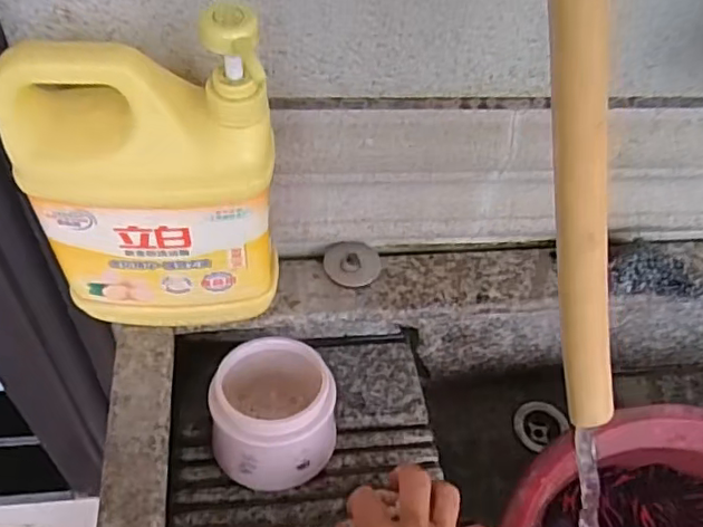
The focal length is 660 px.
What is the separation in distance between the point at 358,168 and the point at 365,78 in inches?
2.59

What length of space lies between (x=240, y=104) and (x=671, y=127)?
32.4cm

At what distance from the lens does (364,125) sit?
1.500 ft

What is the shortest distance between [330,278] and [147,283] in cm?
15.3

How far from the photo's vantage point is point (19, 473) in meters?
0.98

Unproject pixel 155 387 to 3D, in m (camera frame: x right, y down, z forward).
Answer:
(-0.139, 0.088, 0.468)

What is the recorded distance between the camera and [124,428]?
1.464ft

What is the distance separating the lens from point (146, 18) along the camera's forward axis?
15.32 inches

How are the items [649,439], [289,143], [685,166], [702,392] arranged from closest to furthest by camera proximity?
[289,143], [685,166], [649,439], [702,392]

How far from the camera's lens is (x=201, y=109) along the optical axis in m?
0.36

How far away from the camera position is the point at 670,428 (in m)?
0.59

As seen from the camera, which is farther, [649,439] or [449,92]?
[649,439]

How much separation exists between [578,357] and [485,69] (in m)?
0.21

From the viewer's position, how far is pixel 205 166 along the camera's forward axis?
14.55 inches

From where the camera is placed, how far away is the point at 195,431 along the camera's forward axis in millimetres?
554

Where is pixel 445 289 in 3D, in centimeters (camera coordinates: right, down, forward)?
(7.8, 2.2, 54.5)

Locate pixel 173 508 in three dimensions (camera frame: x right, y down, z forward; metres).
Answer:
(-0.135, 0.185, 0.500)

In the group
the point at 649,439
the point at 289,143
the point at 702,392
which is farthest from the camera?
the point at 702,392

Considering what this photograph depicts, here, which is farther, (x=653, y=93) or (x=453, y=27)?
(x=653, y=93)

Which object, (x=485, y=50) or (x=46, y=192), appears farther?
(x=485, y=50)

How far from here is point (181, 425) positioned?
1.824 ft

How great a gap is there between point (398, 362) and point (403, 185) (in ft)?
0.62

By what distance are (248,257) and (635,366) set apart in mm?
512
